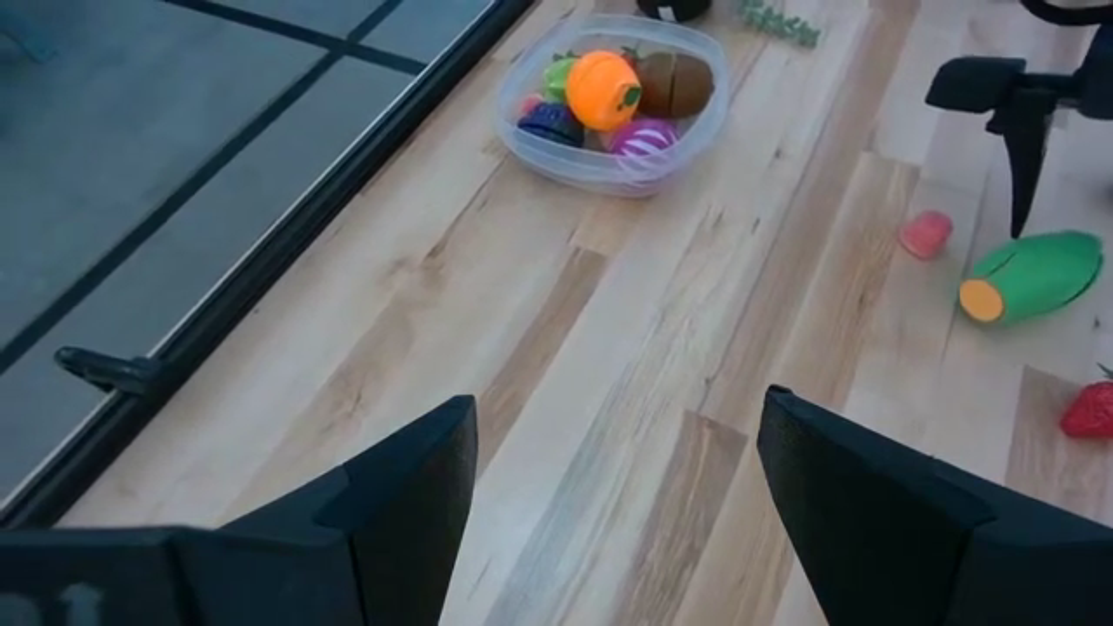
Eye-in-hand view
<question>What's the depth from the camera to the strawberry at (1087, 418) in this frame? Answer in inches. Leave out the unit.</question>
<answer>12.0</answer>
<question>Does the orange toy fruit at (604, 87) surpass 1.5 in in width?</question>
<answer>Yes</answer>
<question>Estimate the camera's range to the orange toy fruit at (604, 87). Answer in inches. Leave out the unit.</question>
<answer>15.7</answer>
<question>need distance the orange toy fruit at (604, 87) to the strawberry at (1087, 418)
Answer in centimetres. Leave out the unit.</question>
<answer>35.1</answer>
